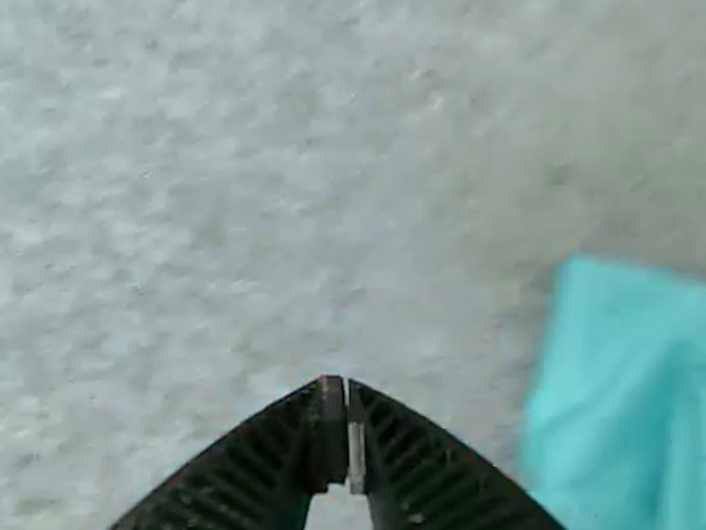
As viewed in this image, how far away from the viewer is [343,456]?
0.386 feet

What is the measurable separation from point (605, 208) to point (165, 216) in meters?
0.138

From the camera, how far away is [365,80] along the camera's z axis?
22.8 cm

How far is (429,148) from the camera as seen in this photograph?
227mm

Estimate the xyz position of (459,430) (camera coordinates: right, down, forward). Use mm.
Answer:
(34, 52, 225)

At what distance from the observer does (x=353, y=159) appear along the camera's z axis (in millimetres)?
226

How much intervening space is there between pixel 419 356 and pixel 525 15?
0.371ft

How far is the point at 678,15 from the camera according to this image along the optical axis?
0.761 ft

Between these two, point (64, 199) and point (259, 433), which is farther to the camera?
point (64, 199)

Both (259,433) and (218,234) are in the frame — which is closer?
(259,433)

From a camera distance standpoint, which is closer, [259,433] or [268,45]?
[259,433]

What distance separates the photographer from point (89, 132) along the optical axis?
0.727 feet

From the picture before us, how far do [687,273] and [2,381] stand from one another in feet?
0.706

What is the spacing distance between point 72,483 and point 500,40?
0.190m

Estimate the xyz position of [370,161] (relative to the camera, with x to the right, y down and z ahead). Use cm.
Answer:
(0.5, -3.3, 22.6)

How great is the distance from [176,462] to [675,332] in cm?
15.6

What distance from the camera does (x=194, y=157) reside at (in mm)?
224

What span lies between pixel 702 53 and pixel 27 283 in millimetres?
223

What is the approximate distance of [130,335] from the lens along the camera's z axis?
0.220m

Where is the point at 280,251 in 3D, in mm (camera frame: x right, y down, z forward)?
(-23, -4, 224)

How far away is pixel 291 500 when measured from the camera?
103mm
